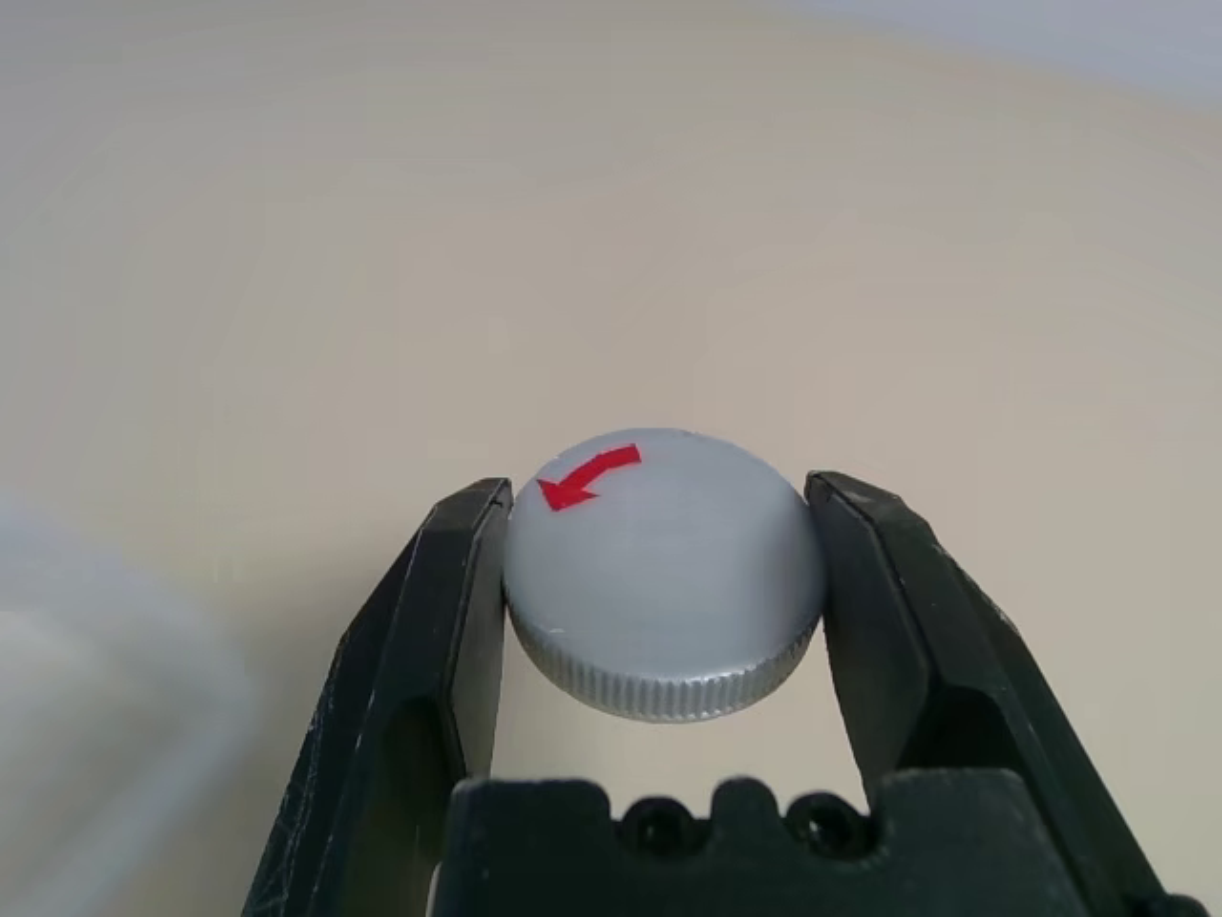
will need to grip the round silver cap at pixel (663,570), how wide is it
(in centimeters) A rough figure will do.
5
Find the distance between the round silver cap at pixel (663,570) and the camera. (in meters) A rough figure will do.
0.11
